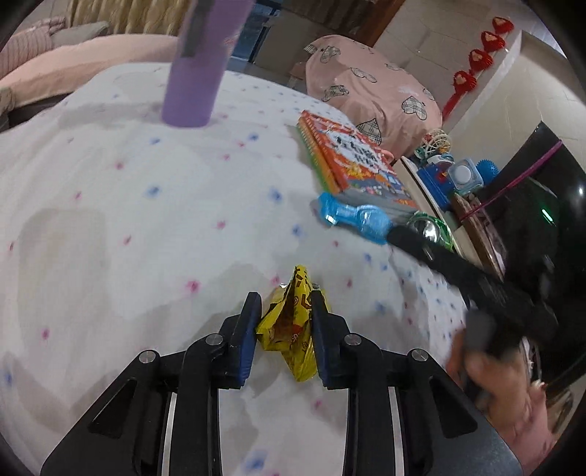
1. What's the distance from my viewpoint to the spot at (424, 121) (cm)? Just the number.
112.3
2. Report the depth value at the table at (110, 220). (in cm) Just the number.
12.9
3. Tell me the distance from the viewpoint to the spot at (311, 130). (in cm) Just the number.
28.5
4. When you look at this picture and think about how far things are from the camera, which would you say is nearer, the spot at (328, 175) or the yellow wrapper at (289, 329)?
yellow wrapper at (289, 329)
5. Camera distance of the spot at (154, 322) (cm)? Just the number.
11.1
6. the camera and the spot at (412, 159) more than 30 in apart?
Yes
